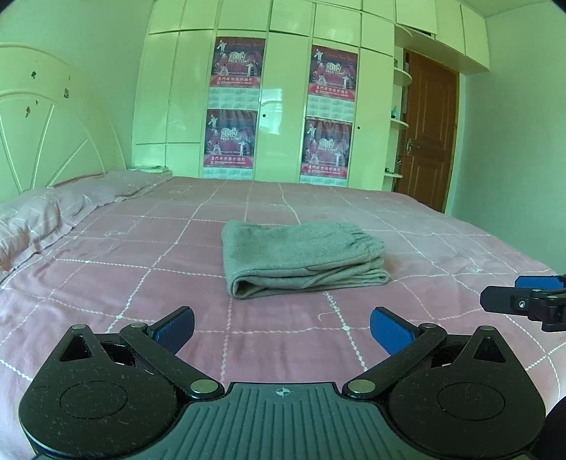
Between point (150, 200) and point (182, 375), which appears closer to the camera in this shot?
point (182, 375)

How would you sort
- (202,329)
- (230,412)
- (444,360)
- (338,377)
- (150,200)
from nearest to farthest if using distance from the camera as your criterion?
(230,412) < (444,360) < (338,377) < (202,329) < (150,200)

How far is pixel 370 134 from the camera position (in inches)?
76.74

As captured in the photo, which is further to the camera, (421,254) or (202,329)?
(421,254)

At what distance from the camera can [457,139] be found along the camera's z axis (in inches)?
95.16

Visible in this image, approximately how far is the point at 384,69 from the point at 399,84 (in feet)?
1.33

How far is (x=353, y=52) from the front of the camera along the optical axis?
1.70 m

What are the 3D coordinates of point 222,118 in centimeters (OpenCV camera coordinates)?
(-42.8, -79.4, 178.1)

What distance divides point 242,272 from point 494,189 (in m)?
2.67

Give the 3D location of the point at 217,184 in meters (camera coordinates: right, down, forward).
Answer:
(-0.317, -0.226, 1.292)

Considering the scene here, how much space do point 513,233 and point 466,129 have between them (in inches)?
48.97

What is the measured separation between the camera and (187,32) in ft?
4.86

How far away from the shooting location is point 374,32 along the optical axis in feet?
5.37

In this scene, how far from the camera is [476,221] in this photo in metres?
2.26

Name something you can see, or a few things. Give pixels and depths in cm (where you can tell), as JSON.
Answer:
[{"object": "white wardrobe", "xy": [283, 104], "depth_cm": 180.5}, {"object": "grey pants", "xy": [301, 258]}, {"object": "brown door", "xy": [427, 129], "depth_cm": 237.5}, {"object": "pink checked bedspread", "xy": [140, 284], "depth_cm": 39.9}]

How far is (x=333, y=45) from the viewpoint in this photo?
1.67 m

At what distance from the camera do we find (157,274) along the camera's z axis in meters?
0.44

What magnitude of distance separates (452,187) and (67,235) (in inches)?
127.73
